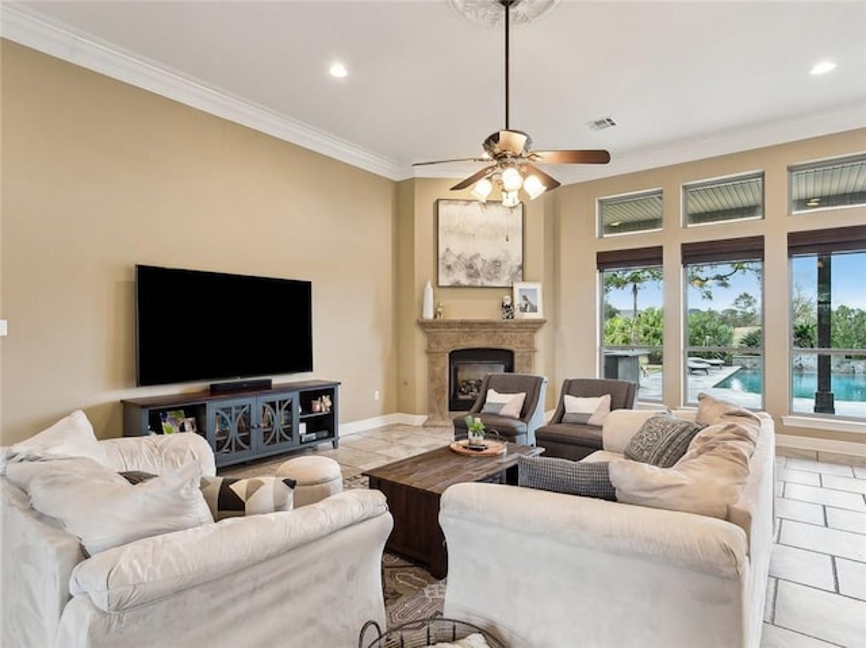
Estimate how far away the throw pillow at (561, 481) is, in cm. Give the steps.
Endpoints: (517, 469), (611, 481)
Real size ≈ 35.3 cm
Size in pixels = √((611 − 517)² + (481 − 469)²) = 95 px
Focal length ≈ 470 px
Depth = focal length × real size / size in pixels = 470 × 35.3 / 95 = 174.6 cm
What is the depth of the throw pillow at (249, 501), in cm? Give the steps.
Endpoints: (204, 498), (293, 497)
Real size ≈ 32.9 cm
Size in pixels = √((293 − 204)² + (498 − 497)²) = 89 px
Depth = focal length × real size / size in pixels = 470 × 32.9 / 89 = 173.7 cm
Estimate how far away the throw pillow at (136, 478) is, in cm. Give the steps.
Endpoints: (120, 474), (156, 474)
Real size ≈ 14.5 cm
Size in pixels = 156 − 120 = 36 px
Depth = focal length × real size / size in pixels = 470 × 14.5 / 36 = 189.3 cm
